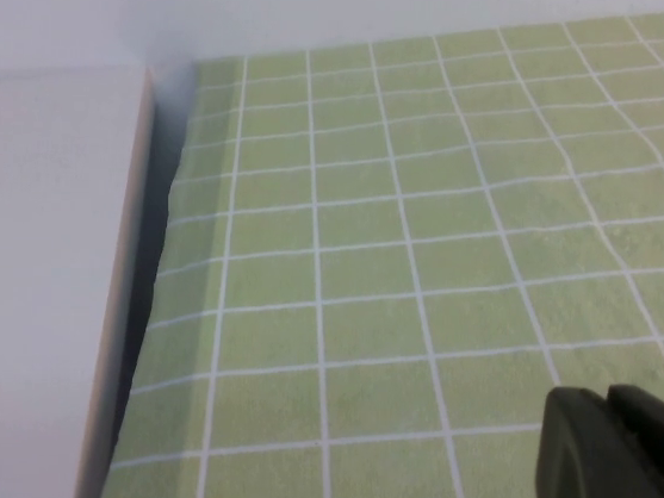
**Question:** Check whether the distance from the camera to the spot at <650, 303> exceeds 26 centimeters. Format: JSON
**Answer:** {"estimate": true}

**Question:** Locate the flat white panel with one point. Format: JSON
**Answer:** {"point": [32, 297]}

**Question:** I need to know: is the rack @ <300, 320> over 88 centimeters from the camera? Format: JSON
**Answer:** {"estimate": null}

